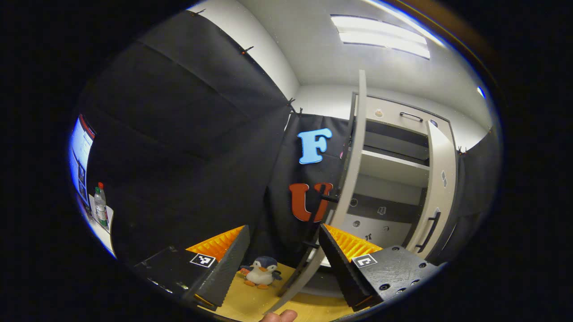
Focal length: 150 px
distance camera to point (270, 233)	98.2 cm
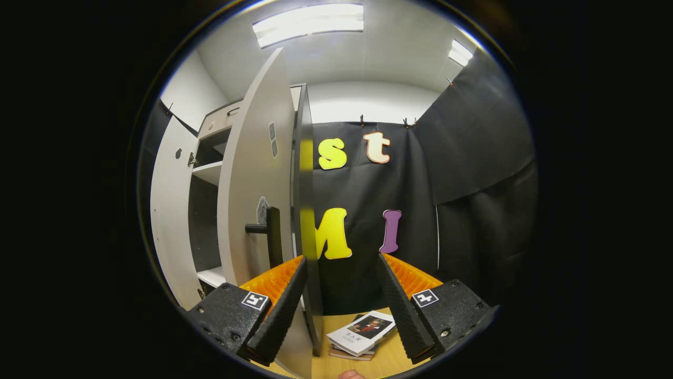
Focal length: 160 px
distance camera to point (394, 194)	89.2 cm
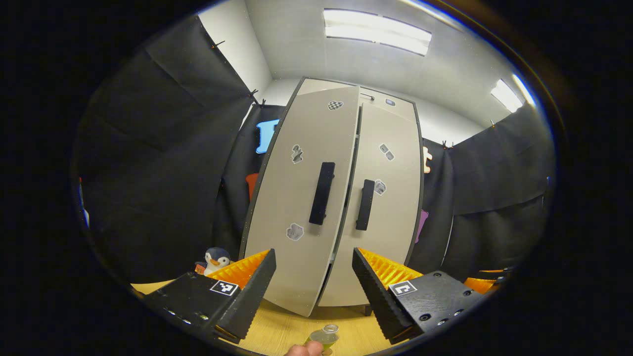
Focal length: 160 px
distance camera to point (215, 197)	90.6 cm
